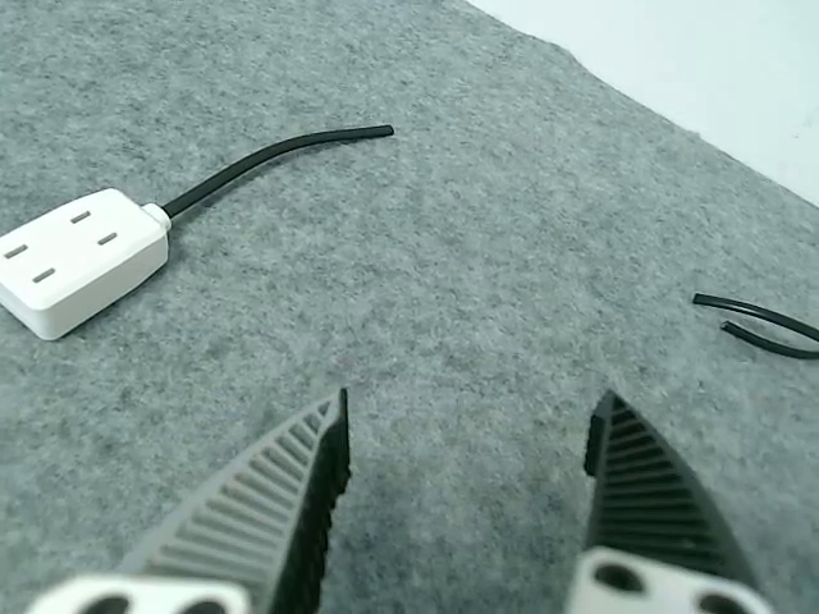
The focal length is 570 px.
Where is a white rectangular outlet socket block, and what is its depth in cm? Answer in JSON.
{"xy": [86, 252], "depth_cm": 17.4}
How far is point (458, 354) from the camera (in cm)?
21.8
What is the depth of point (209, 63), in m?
0.268
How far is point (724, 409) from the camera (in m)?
0.247
